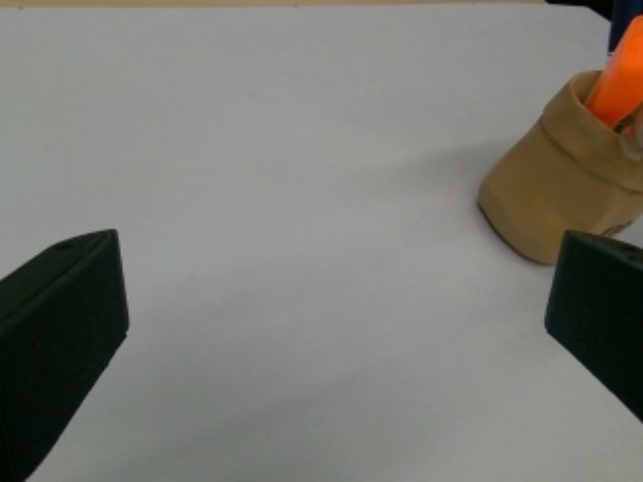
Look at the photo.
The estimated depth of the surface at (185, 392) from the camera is 160 mm.
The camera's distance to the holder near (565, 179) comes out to 212 mm.
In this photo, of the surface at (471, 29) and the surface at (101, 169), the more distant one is the surface at (471, 29).
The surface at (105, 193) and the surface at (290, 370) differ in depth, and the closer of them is the surface at (290, 370).
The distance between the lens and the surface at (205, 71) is 277 mm.
